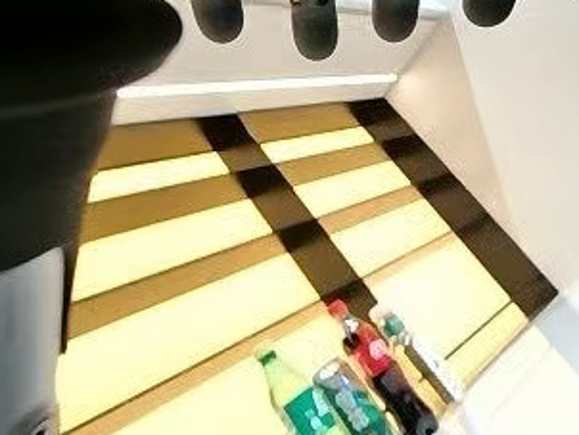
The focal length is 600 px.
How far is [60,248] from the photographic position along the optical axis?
7.8 cm

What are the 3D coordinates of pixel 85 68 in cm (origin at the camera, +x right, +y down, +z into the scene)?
(-2.2, -1.6, 6.4)

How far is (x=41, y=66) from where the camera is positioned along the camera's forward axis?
0.061m

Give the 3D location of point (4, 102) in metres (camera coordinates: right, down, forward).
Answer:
(-0.028, -0.011, 0.060)

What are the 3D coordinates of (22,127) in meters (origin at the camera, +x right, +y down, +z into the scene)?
(-0.028, -0.009, 0.064)

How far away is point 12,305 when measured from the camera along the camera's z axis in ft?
0.249

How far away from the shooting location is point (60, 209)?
74 mm

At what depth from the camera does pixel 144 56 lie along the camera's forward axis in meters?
0.070

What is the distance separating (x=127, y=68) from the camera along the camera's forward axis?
0.069 meters

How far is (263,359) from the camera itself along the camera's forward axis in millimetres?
768

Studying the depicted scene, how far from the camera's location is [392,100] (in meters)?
1.518

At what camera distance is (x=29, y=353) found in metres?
0.080
